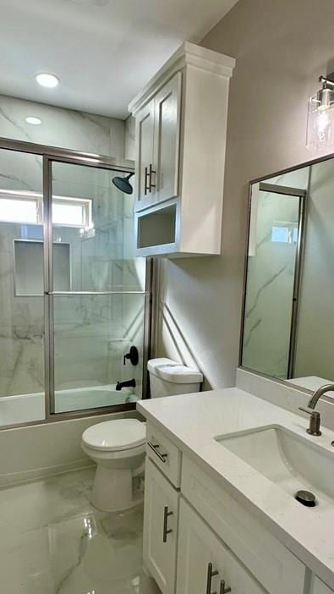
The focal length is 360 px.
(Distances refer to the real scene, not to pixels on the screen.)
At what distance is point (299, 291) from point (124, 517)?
5.14 feet

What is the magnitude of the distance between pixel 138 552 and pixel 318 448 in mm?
1141

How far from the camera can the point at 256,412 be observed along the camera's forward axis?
4.77ft

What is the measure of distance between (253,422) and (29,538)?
4.50ft

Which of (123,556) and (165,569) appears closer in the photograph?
(165,569)

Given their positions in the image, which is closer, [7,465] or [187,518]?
[187,518]

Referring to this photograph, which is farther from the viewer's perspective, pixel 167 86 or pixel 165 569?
pixel 167 86

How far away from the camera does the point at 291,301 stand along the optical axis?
4.99 ft

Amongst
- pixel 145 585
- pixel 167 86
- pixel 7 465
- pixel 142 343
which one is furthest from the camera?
pixel 142 343

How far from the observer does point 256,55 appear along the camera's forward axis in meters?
1.73

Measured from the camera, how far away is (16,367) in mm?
2880

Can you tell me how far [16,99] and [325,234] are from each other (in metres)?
2.48

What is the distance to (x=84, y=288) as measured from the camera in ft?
9.24

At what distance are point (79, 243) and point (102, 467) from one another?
1685 mm

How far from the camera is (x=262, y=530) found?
0.85m

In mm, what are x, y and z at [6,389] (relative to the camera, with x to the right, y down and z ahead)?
(-1341, 779, 2828)

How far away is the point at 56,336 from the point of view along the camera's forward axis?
260 cm

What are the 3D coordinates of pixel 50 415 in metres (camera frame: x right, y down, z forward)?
(-0.82, 0.83, 2.39)

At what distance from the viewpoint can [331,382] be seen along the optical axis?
1342 millimetres

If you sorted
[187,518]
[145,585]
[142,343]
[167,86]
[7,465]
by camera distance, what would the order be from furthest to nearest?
[142,343] > [7,465] > [167,86] > [145,585] > [187,518]

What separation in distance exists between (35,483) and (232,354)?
1572 mm

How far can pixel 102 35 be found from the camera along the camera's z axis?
2.01 meters

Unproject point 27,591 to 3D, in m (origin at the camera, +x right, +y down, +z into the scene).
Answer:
(-0.61, 1.30, 1.43)
